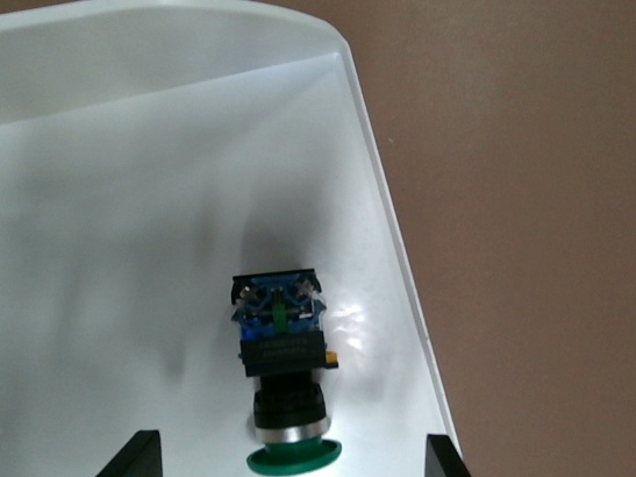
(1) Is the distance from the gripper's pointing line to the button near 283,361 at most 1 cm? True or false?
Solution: false
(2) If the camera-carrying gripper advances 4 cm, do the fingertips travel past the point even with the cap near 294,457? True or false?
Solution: true
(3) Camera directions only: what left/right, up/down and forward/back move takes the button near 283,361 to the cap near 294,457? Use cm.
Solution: right: 0.5 cm / down: 4.0 cm / back: 0.1 cm
